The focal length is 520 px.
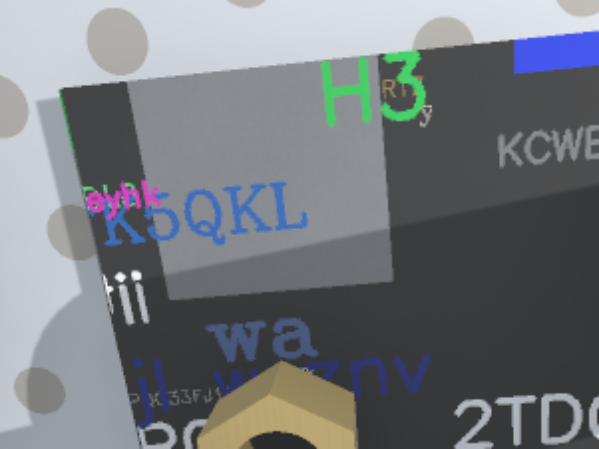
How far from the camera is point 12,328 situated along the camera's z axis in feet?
0.44

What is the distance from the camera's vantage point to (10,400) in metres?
0.14

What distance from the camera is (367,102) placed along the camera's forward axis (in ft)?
0.35

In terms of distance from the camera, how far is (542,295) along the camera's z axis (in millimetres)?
107

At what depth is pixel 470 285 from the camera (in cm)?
10.8

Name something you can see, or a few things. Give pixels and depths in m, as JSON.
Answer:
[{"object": "book", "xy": [444, 328], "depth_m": 0.110}]

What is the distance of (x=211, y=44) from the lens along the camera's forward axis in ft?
0.39

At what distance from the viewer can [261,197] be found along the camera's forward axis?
111 millimetres

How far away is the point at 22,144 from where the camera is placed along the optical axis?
0.413 feet
